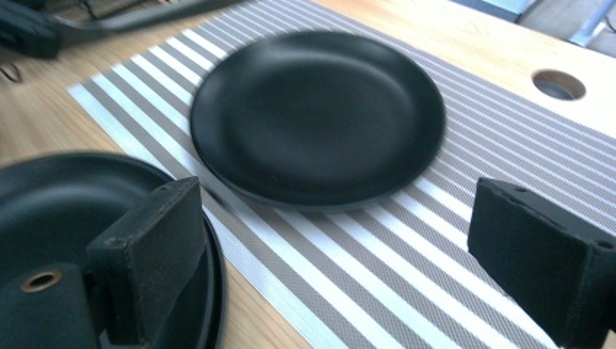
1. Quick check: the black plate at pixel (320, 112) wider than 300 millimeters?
no
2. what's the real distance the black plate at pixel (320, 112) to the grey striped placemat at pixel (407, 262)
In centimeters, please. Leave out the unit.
14.7
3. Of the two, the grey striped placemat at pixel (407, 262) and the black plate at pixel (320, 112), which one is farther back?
black plate
